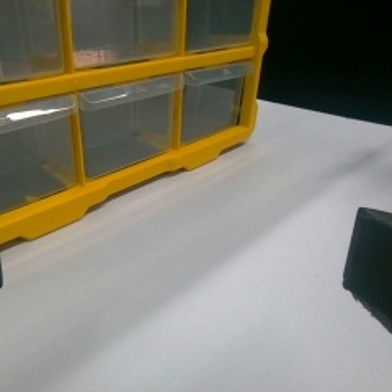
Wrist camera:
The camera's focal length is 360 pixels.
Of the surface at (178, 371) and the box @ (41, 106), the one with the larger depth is the box @ (41, 106).
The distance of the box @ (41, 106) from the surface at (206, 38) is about 0.19 m.
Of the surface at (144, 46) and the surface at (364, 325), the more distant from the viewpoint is the surface at (144, 46).
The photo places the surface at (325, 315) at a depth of 0.24 m.
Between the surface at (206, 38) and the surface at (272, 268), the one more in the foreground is the surface at (272, 268).
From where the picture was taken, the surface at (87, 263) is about 0.26 m away.
